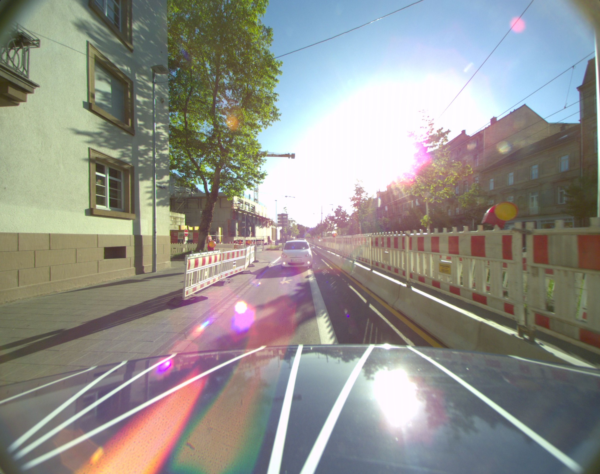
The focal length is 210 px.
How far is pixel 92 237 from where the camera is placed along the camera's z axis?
6.49 m

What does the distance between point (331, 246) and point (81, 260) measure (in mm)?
11955

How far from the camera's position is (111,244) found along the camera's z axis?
7108 millimetres

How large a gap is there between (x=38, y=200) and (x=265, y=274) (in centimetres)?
730

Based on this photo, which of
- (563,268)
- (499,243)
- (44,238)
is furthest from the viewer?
(499,243)

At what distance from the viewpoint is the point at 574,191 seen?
734 inches

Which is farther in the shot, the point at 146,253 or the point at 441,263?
the point at 146,253

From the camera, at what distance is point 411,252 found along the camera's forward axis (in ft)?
12.8

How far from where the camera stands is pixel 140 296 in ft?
19.1

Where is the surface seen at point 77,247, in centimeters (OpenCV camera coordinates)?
(-641, 23, 604)

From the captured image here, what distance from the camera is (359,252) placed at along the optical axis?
7.58 m

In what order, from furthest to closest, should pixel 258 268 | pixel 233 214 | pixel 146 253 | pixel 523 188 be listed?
pixel 233 214
pixel 523 188
pixel 258 268
pixel 146 253

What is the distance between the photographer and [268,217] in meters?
61.3

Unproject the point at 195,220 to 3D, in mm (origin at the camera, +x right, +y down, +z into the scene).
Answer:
(-21904, -3848, 43729)

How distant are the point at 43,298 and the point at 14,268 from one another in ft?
3.14

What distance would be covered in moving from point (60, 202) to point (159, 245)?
399 cm

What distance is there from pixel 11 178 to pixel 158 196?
4733 mm

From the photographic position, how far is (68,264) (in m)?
5.81

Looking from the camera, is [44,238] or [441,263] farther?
[44,238]

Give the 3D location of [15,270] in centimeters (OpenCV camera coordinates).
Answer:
(-642, 70, 473)

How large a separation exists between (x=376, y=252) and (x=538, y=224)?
34382mm

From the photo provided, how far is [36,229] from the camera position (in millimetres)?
5150

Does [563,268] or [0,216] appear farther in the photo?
[0,216]
